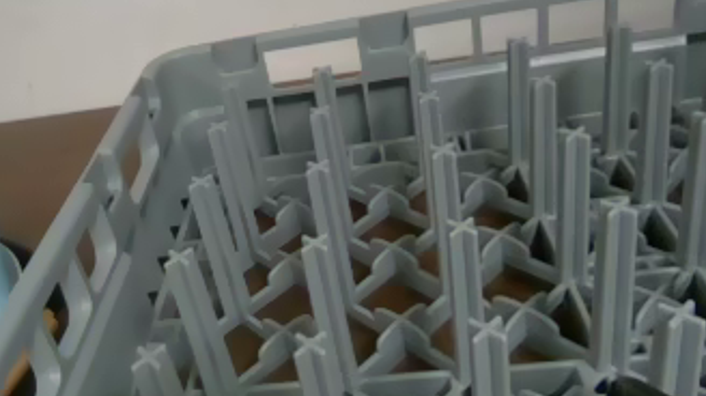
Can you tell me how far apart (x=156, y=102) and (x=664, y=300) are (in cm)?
28.7

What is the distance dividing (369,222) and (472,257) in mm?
143

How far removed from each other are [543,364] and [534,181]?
0.12 meters

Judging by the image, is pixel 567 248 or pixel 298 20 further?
pixel 298 20

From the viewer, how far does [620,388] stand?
0.10 m

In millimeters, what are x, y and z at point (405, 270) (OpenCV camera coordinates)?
(25, 36, 359)

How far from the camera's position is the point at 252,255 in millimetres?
390

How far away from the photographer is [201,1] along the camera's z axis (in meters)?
0.59

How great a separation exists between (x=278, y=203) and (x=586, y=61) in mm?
206

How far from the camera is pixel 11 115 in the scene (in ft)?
2.14

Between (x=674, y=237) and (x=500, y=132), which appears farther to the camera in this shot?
(x=500, y=132)

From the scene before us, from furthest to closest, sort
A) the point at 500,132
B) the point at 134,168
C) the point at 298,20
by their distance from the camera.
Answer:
the point at 298,20, the point at 500,132, the point at 134,168

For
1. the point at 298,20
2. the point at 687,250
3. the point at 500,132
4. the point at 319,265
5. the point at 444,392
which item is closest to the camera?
the point at 319,265

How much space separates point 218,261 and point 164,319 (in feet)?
0.16

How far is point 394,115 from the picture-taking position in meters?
0.47

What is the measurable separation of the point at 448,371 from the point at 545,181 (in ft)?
0.42

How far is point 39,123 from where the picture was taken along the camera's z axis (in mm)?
636

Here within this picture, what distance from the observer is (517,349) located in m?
0.31

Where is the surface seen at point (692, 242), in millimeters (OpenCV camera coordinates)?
(145, 18, 325)

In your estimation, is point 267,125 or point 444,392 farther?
point 267,125

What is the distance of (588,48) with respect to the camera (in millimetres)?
447

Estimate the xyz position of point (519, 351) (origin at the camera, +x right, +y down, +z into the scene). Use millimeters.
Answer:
(68, 64, 307)

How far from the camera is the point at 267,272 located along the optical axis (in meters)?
0.38
